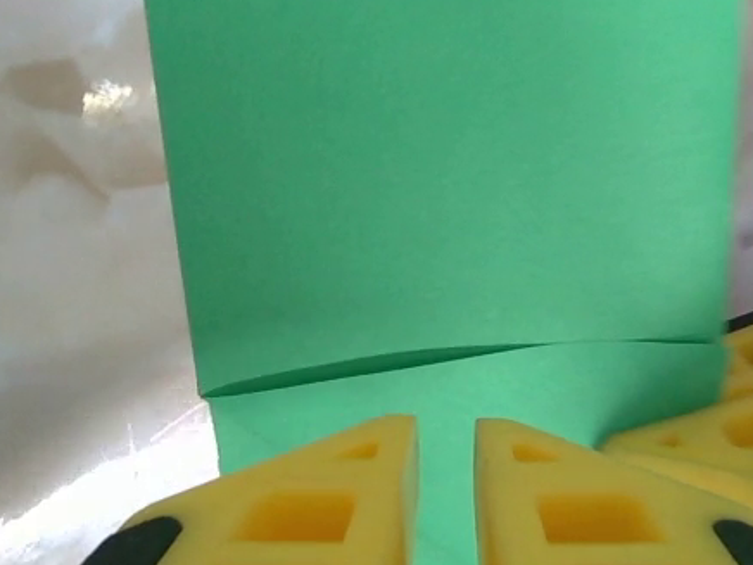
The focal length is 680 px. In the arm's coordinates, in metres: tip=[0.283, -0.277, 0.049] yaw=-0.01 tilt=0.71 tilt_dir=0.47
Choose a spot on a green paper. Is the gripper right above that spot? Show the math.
Green paper: at (582, 393)
Where the gripper would land: (329, 369)
Gap right in the image: about 0.039 m
Gap up in the image: about -0.006 m
Image right, in the arm's axes = (cos(yaw), sin(yaw)) = (cos(-0.01), sin(-0.01)) = (1.000, -0.010)
Image up, in the arm's axes = (-sin(yaw), cos(yaw)) = (0.010, 1.000)
Move = gap right * image right + gap up * image up = 0.039 * (1.000, -0.010) + (-0.006) * (0.010, 1.000) = (0.039, -0.006) m
Target = tip + move = (0.283, -0.277) + (0.039, -0.006) = (0.322, -0.283) m
Distance to move = sqrt(0.039^2 + (-0.006)^2) = 0.039 m
Lined up (within 0.02 m)? 0.039 >= 0.02, so no
